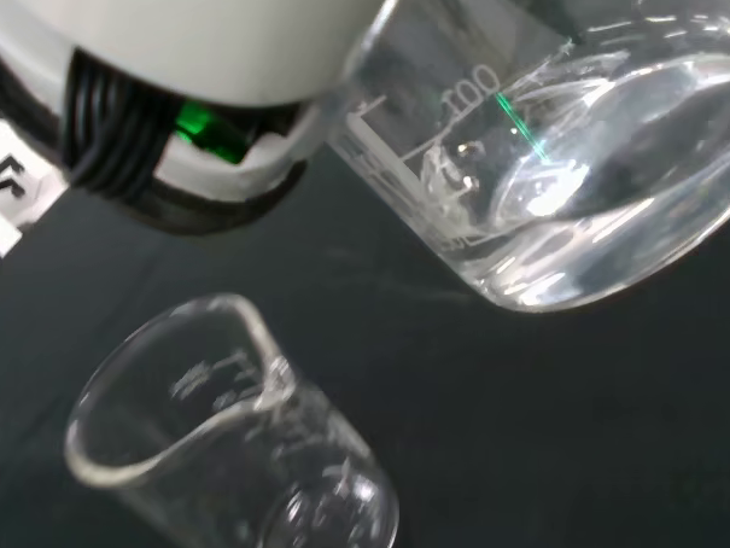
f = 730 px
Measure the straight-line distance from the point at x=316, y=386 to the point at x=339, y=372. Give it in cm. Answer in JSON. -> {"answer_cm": 1.3}
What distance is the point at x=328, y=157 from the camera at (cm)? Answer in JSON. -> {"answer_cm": 50.9}
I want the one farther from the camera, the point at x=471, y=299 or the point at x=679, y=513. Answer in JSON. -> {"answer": "point at x=471, y=299"}
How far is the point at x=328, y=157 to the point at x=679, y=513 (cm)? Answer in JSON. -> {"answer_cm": 34.3}
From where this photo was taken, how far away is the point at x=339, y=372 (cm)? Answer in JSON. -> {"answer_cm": 34.3}
